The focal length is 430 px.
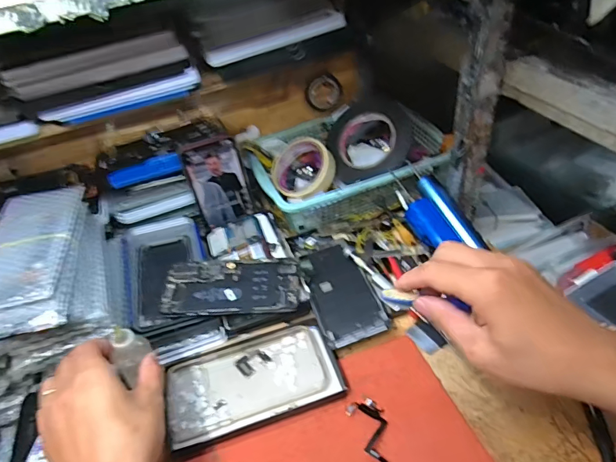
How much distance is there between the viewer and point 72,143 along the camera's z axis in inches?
21.78

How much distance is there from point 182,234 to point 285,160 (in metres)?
0.187

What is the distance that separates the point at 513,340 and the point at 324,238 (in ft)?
1.093

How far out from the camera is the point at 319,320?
47.5cm

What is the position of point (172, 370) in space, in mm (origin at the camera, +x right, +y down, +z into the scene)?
(-147, 151, 460)

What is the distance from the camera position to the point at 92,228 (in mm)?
485

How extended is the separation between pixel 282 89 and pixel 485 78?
12.16 inches

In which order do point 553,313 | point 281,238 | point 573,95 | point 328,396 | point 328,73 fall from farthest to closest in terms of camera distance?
point 328,73, point 281,238, point 328,396, point 573,95, point 553,313

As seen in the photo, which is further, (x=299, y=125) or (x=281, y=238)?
(x=299, y=125)

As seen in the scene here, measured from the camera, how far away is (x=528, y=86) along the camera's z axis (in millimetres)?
409

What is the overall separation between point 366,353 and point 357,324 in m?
0.031

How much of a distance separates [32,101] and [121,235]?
0.629 ft

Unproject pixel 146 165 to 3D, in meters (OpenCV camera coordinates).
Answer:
(-0.204, -0.083, 0.536)

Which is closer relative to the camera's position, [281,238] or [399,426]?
[399,426]

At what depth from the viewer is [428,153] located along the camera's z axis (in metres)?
0.647

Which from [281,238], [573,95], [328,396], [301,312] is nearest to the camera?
[573,95]

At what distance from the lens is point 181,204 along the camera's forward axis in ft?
1.914

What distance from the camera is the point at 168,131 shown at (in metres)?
0.584

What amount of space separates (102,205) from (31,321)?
21.7 cm

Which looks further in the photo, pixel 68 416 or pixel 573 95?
pixel 573 95

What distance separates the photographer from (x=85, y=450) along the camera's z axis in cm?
30.7

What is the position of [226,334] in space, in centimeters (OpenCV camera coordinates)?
(-9.2, 11.7, 48.2)

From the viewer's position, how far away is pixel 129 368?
0.406 m
